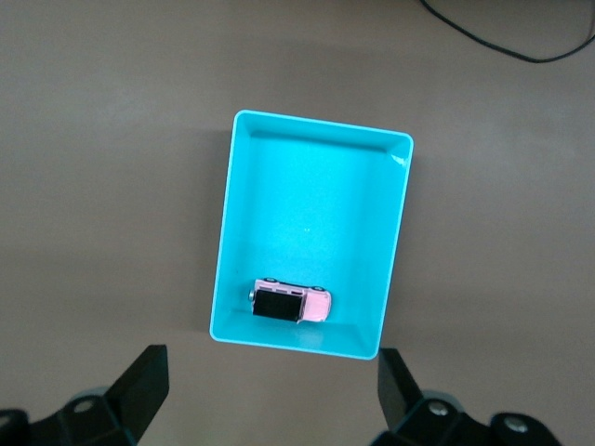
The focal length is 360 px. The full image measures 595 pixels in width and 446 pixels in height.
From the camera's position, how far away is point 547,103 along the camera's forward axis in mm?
568

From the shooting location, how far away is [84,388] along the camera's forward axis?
61.4 centimetres

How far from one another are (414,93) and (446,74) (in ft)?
0.192

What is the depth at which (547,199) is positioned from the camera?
58.4 centimetres

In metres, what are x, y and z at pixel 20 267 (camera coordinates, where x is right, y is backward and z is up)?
(-0.462, -0.590, -0.071)

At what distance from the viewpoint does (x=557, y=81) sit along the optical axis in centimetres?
56.4

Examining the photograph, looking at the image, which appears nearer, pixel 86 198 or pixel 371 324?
pixel 371 324

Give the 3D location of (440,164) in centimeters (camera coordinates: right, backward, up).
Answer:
(22.6, -57.7, 9.6)

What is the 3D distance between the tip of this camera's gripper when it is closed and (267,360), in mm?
481

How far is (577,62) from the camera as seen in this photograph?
56.2cm

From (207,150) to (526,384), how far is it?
671 millimetres

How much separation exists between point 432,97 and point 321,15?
0.706 feet

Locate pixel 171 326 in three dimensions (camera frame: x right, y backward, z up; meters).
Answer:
(-0.216, -0.603, -0.172)

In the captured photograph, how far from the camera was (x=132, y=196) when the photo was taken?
22.79 inches

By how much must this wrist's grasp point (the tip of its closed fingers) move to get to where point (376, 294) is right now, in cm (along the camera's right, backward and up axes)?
(12.1, -35.1, -4.0)

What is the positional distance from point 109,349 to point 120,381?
57.5 cm

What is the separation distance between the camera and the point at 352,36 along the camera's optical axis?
1.820ft

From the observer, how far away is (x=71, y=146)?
56.9cm

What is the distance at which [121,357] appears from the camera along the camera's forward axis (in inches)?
23.94

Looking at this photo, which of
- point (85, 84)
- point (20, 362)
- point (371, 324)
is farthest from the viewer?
point (20, 362)

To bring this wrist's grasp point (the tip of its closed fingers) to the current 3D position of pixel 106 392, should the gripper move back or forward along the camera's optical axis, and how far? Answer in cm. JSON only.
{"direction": "back", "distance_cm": 5.0}

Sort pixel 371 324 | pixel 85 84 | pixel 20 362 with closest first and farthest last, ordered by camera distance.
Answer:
pixel 371 324, pixel 85 84, pixel 20 362

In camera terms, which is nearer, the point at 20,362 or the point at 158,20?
the point at 158,20

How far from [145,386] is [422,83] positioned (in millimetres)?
574

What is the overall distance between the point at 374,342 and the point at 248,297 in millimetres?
213

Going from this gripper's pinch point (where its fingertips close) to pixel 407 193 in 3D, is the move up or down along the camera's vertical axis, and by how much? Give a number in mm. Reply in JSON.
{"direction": "up", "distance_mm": 109}

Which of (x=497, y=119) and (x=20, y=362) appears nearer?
(x=497, y=119)
